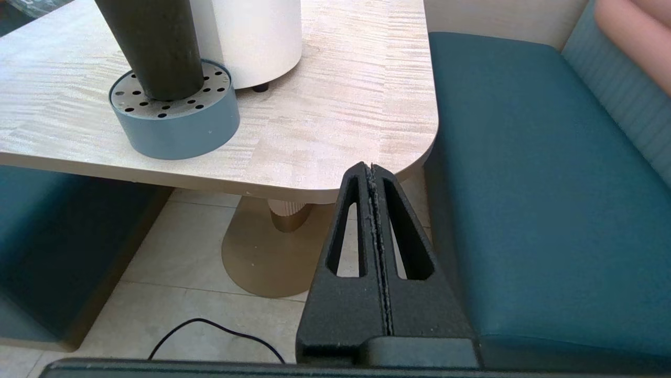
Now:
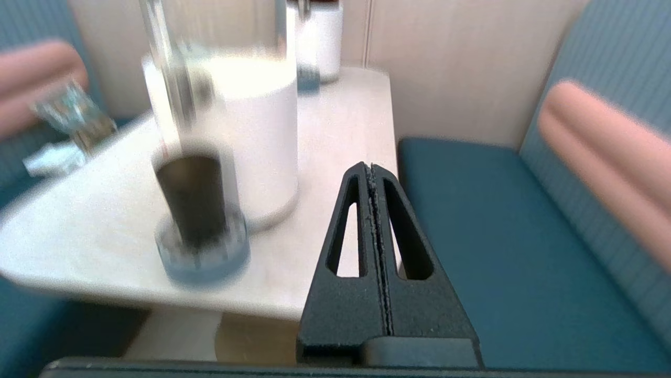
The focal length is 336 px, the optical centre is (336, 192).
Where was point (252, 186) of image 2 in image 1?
[238, 26]
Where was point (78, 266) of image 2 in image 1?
[16, 131]
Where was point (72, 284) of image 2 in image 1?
[6, 149]
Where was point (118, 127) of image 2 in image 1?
hidden
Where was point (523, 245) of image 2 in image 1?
[565, 149]
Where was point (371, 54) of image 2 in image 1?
out of view
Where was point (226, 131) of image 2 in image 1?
out of view
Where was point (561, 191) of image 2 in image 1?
[612, 94]
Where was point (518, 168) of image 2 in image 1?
[562, 66]
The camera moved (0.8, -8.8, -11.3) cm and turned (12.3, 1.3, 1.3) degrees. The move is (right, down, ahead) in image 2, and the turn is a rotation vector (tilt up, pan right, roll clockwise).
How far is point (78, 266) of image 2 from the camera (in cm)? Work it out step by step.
In image 1: (16, 131)
Lens distortion: small
Without the rotation = (16, 131) rotated by (-12.3, -1.3, -1.3) degrees = (5, 211)
Disparity in x = 5 − 78 = -73 px
Pixels from centre = 5 − 336 = -331 px
Depth = (focal length × move right − pixels from centre × move ahead) / disparity = (336 × 0.8 − (-331) × (-11.3)) / (-73) = (268.8 − 3740.3) / (-73) = -3471.5 / (-73) = 47.6 cm
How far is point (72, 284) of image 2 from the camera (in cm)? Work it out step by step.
In image 1: (6, 149)
Lens distortion: small
Without the rotation = (6, 149) rotated by (-12.3, -1.3, -1.3) degrees = (-9, 229)
Disparity in x = -9 − 72 = -81 px
Pixels from centre = -9 − 336 = -345 px
Depth = (focal length × move right − pixels from centre × move ahead) / disparity = (336 × 0.8 − (-345) × (-11.3)) / (-81) = (268.8 − 3898.5) / (-81) = -3629.7 / (-81) = 44.8 cm
